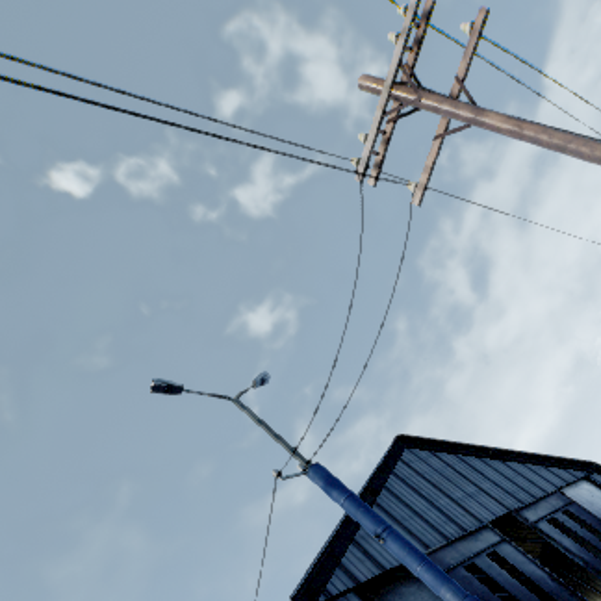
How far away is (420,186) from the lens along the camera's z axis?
7.74 m

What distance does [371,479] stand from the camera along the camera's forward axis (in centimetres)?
2380

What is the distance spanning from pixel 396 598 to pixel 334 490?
13349 mm

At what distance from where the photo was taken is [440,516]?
22.6m

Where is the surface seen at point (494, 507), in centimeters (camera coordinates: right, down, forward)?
(855, 913, 2436)

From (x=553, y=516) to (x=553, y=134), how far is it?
2341 cm

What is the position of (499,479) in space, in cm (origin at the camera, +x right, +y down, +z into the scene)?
(972, 871, 2700)

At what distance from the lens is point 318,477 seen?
7.61 meters

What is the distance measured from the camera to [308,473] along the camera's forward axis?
305 inches

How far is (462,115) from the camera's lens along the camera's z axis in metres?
7.08

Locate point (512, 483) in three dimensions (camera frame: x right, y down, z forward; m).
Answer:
(10.39, 8.93, 26.99)

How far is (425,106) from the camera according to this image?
751cm

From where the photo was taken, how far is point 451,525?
72.7 ft

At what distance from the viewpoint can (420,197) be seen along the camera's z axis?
7.73 m
